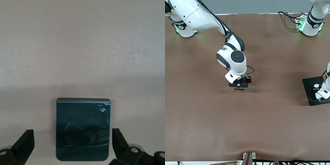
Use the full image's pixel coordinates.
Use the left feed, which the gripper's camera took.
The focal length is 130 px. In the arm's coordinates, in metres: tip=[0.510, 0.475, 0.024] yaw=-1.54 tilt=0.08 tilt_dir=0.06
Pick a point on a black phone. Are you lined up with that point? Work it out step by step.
Black phone: at (83, 128)
Spot straight below the gripper: (73, 129)
Offset right in the picture ≈ 0.012 m
Offset up in the picture ≈ 0.002 m
Picture right, in the arm's axes = (cos(yaw), sin(yaw)) = (cos(-1.54), sin(-1.54)) = (0.031, -1.000)
Picture up, in the arm's axes = (-sin(yaw), cos(yaw)) = (1.000, 0.031)
Move = offset right × picture right + offset up × picture up = 0.012 × (0.031, -1.000) + 0.002 × (1.000, 0.031) = (0.002, -0.012) m
New position = tip + move = (0.510, 0.475) + (0.002, -0.012) = (0.512, 0.463) m
Distance to move = √(0.002² + (-0.012)²) = 0.012 m
Lined up (within 0.02 m)? 0.012 < 0.02, so yes
